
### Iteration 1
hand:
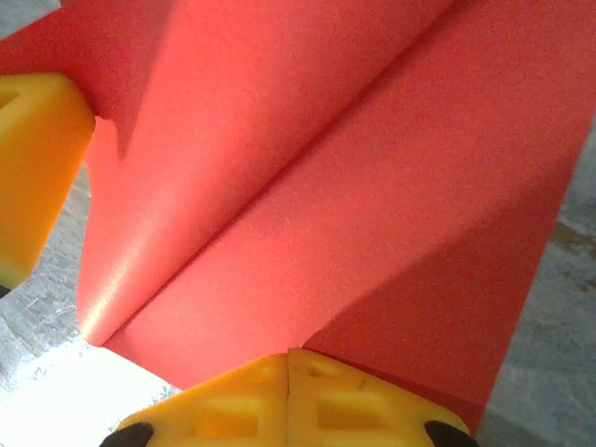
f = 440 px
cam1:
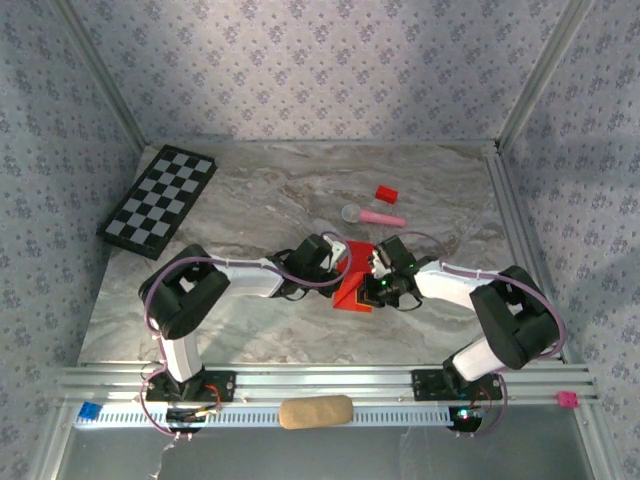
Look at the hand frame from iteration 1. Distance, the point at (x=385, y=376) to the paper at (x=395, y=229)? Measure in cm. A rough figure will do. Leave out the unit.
3

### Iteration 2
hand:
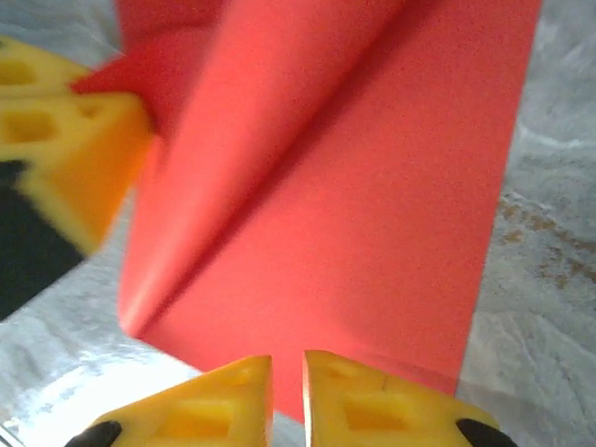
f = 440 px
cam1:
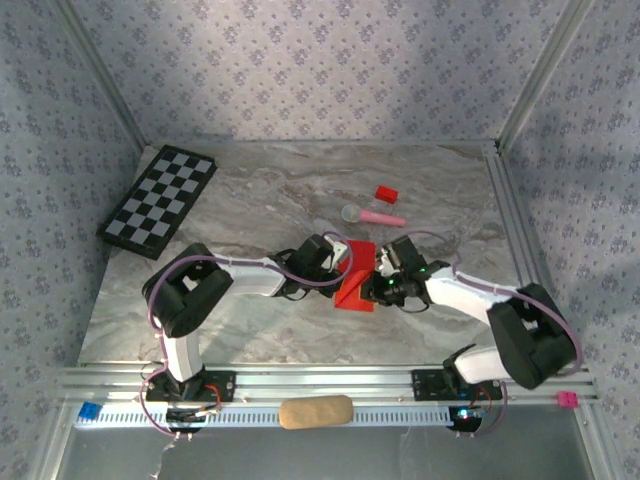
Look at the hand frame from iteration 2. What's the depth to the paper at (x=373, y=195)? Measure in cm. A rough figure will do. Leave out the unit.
9
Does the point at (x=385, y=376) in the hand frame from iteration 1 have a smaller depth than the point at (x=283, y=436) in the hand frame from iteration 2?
Yes.
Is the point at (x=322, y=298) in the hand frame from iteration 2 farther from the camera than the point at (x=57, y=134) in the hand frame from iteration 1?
Yes.
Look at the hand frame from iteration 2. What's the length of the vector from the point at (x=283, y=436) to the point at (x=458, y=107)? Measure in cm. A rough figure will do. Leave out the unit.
10
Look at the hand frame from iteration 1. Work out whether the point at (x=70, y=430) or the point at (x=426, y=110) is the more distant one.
point at (x=70, y=430)
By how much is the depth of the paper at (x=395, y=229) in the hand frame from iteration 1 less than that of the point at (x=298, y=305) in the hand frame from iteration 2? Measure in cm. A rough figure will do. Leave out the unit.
4
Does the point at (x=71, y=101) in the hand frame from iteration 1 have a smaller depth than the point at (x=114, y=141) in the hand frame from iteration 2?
Yes.
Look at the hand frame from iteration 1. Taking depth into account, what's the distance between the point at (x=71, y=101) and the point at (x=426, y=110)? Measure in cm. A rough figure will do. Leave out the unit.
7
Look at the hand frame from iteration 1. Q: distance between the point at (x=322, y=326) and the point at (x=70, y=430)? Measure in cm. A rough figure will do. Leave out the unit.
16
